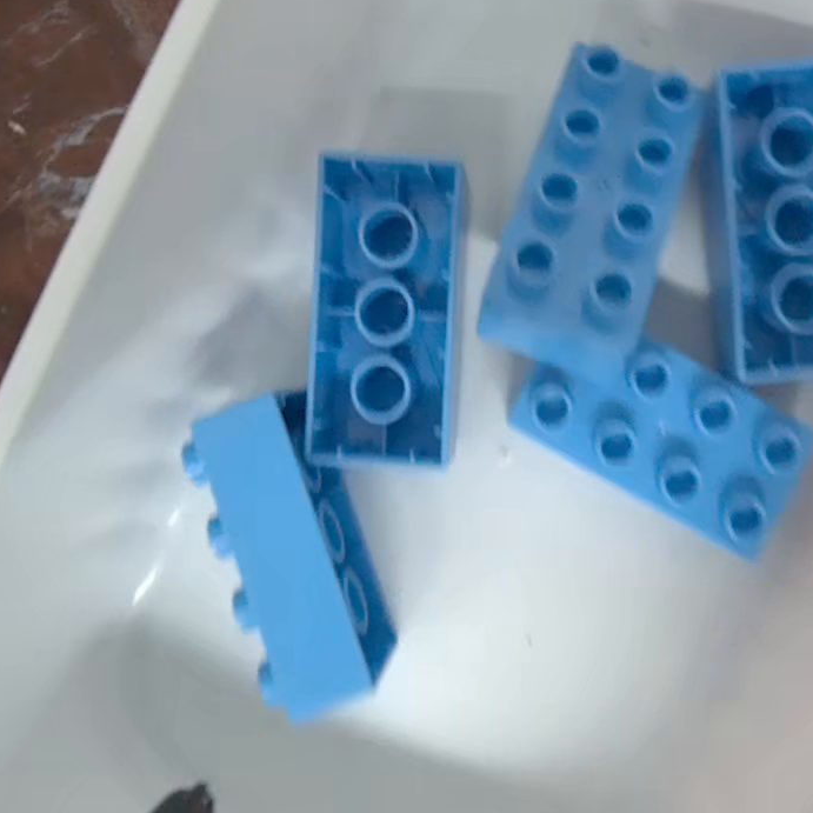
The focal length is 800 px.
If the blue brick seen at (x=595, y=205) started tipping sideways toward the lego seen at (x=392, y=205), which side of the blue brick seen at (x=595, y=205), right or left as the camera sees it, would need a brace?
left
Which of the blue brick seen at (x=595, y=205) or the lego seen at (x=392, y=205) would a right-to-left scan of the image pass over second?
the lego
